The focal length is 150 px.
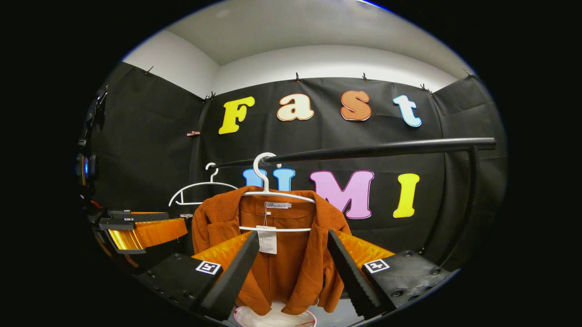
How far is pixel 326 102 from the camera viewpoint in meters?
0.814

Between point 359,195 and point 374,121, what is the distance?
506mm

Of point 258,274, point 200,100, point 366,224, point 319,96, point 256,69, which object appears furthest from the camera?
point 256,69

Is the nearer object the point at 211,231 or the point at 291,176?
the point at 211,231

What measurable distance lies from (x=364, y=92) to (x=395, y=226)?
0.979 meters

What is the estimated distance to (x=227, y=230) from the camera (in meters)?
0.242

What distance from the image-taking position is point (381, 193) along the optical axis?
656 millimetres

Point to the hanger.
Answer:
(268, 190)

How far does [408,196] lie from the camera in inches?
23.92

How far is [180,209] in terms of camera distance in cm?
77.0

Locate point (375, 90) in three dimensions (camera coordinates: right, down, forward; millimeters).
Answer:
(583, -615, 752)

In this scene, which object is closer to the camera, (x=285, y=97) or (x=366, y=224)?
(x=366, y=224)

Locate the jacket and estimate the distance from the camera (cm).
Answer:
(273,254), 29.2 cm

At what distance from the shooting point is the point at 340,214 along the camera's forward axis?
298 millimetres

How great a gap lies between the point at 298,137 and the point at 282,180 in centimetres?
28.6

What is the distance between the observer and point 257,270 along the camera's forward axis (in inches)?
11.24

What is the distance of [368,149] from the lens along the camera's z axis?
0.162 meters

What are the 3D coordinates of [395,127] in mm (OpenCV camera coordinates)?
(635, -275, 690)

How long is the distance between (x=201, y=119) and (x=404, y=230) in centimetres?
170.5
